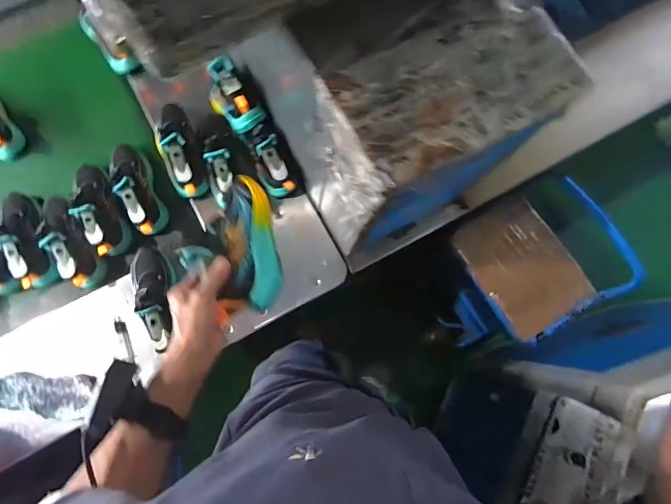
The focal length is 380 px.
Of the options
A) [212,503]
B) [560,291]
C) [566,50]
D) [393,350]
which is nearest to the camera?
[212,503]

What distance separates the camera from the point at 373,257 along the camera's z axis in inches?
33.95

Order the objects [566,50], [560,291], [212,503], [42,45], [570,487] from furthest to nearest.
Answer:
[560,291]
[42,45]
[570,487]
[566,50]
[212,503]

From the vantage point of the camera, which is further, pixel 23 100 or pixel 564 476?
pixel 23 100

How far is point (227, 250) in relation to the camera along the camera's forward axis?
1.623ft

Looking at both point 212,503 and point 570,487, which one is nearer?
point 212,503

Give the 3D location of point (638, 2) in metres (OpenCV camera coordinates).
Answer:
(0.989, -0.819, 1.328)

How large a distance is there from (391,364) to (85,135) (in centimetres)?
130.5

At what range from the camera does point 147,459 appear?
1.173ft

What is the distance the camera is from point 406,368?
1.520 meters

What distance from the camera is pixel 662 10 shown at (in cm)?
134.3

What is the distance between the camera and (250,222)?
1.732 feet

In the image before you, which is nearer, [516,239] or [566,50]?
[566,50]

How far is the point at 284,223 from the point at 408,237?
0.941 ft

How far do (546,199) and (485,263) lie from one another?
0.934 meters

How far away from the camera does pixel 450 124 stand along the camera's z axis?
0.470 meters

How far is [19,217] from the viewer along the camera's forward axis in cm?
73.4

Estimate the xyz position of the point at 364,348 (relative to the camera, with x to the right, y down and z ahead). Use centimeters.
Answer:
(11.6, 39.8, 157.8)

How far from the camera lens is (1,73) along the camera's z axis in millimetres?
818

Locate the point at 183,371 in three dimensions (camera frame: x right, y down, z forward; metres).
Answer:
(-0.167, 0.130, 0.400)

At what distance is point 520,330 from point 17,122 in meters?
1.446

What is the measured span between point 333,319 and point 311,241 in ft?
2.714

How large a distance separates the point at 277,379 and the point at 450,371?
1009 mm
